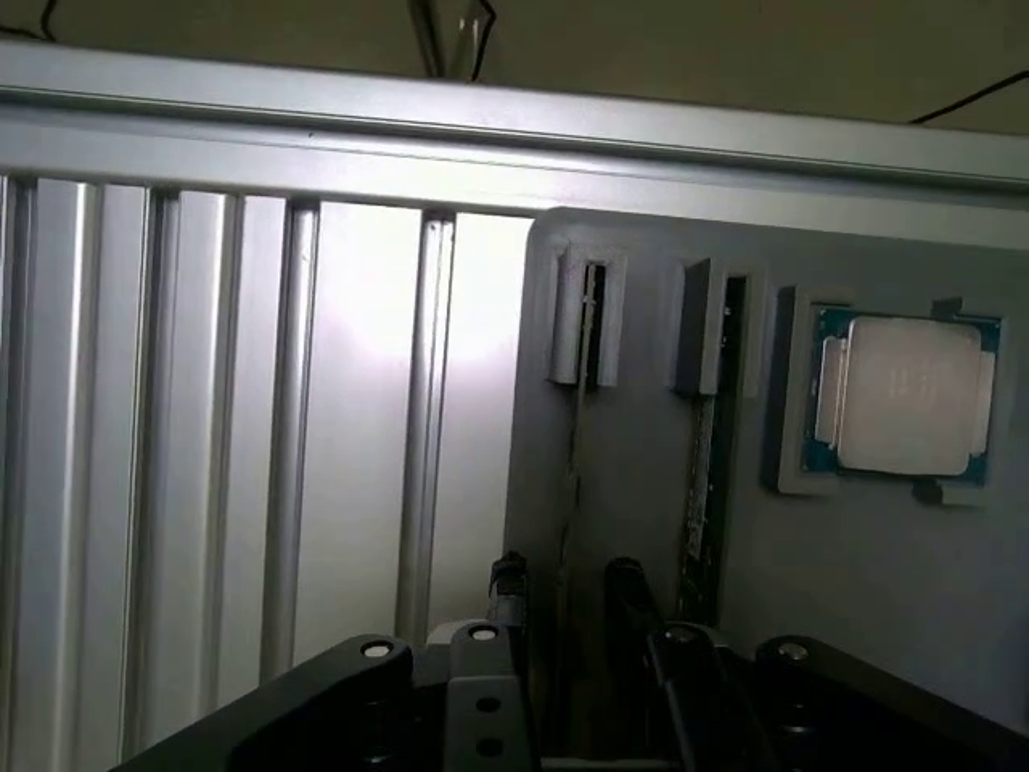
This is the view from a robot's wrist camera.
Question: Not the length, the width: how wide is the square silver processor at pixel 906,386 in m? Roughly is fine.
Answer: 0.05

